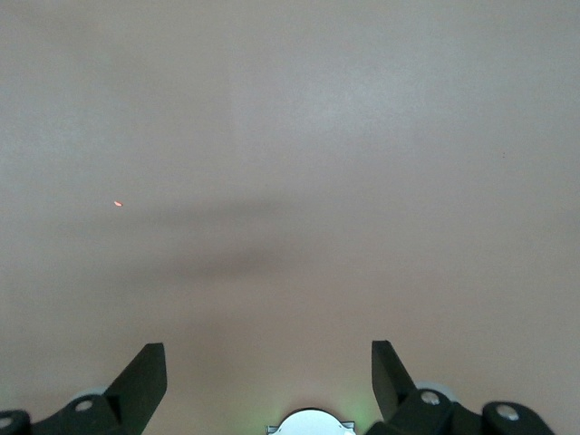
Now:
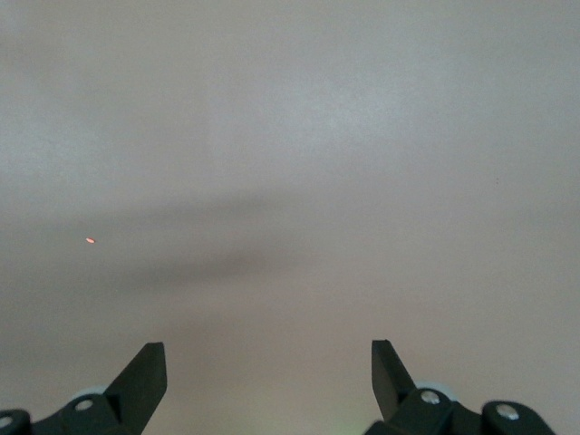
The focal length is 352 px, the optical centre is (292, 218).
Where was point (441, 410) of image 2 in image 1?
on the gripper
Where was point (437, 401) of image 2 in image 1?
on the gripper
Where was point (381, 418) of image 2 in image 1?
on the gripper
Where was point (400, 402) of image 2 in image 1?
on the gripper
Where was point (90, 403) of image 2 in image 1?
on the gripper
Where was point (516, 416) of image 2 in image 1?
on the gripper
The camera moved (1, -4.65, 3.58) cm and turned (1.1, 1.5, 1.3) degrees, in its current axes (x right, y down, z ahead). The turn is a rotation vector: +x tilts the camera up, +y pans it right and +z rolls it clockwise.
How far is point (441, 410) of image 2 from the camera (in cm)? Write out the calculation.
In image 1: it moves with the camera, so can't triangulate
Depth ≈ 9.9 cm
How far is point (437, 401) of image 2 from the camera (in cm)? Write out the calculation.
In image 1: it moves with the camera, so can't triangulate
Depth ≈ 10.2 cm
